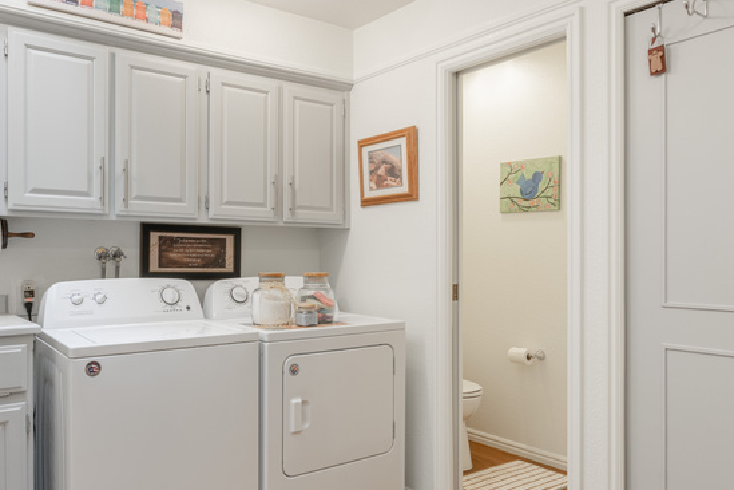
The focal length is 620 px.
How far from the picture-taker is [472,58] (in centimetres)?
275

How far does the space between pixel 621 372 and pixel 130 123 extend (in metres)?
2.15

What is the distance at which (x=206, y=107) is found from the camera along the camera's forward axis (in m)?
2.82

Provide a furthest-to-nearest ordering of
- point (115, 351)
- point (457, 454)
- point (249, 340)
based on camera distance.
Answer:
point (457, 454)
point (249, 340)
point (115, 351)

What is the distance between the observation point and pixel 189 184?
275 cm

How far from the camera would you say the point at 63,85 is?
241cm

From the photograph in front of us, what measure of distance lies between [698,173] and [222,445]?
1899 millimetres

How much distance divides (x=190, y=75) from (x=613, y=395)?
218cm

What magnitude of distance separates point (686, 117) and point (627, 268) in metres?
0.53

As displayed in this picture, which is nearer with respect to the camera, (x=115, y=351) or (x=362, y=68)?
(x=115, y=351)

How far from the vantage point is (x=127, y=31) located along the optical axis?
102 inches

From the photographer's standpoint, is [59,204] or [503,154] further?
[503,154]

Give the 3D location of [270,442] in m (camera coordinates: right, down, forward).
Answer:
(-0.39, 0.79, 2.41)

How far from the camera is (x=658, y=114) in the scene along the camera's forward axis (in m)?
2.15

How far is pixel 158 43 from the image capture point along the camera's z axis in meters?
2.68

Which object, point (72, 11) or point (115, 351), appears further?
point (72, 11)

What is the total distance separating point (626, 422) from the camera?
7.23ft

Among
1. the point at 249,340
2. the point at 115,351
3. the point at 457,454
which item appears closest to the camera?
the point at 115,351

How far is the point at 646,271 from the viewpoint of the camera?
7.11ft

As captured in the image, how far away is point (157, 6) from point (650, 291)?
2289 millimetres

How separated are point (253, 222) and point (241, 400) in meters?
0.96

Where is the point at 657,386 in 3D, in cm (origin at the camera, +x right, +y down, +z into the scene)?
(97, 48, 213)

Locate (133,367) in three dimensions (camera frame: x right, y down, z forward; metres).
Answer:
(-0.81, 0.42, 2.07)
